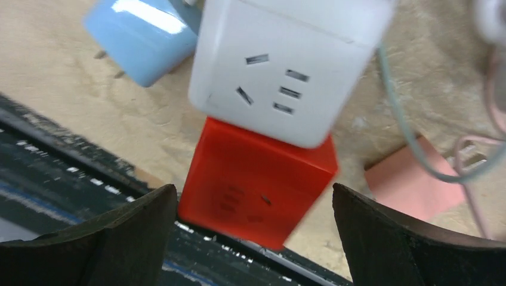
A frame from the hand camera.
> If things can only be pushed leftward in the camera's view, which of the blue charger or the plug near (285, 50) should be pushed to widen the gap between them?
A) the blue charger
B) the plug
A)
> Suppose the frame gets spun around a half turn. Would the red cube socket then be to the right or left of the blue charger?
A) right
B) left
B)
